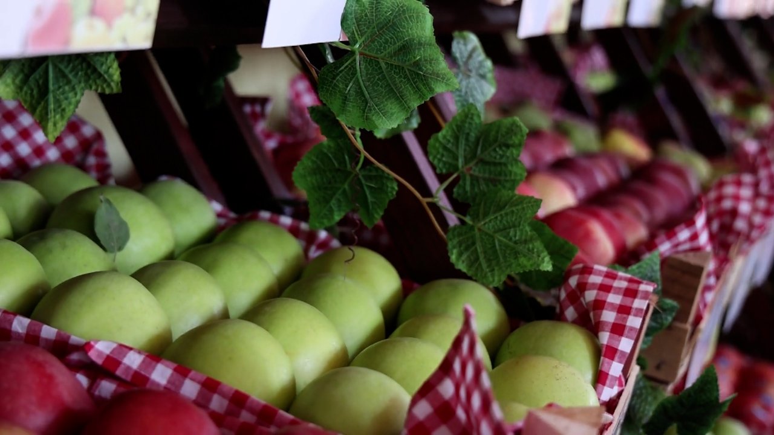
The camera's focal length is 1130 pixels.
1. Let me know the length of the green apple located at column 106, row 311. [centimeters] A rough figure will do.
8 cm
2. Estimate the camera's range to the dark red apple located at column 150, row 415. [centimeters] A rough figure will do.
60 cm
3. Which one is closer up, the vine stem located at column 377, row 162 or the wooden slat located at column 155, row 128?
the vine stem
